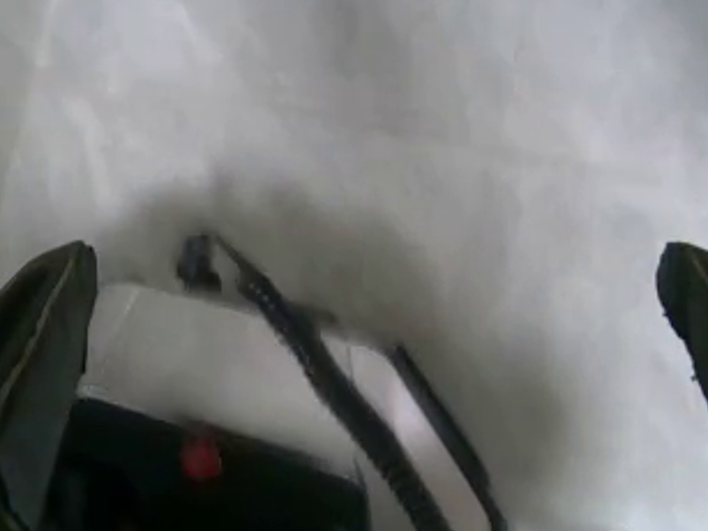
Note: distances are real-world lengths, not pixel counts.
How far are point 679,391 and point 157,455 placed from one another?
0.51 m

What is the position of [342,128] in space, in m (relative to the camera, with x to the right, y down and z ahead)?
(-0.013, -0.155, 0.866)

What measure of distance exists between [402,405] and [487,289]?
28.5 centimetres

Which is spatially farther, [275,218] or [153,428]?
[275,218]

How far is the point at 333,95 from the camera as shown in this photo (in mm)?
872

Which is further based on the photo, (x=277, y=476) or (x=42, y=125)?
(x=42, y=125)

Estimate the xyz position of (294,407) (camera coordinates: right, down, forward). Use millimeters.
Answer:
(-44, 105, 558)

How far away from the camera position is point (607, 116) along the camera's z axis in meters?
0.80

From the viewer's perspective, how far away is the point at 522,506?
2.585 feet

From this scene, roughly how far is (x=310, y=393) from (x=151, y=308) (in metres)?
0.15

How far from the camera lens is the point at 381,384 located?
1.830ft

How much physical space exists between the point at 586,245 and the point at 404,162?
0.21m

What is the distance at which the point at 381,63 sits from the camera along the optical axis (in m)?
0.86

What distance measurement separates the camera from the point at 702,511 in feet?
2.48

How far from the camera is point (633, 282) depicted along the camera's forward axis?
0.78 meters

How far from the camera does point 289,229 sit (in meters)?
0.87

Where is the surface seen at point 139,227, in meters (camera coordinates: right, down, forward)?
(-0.260, -0.045, 0.912)

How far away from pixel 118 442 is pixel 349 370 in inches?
7.62

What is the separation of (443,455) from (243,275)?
20.6cm

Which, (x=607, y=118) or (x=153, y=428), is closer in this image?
(x=153, y=428)

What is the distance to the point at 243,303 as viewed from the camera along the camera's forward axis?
23.15 inches
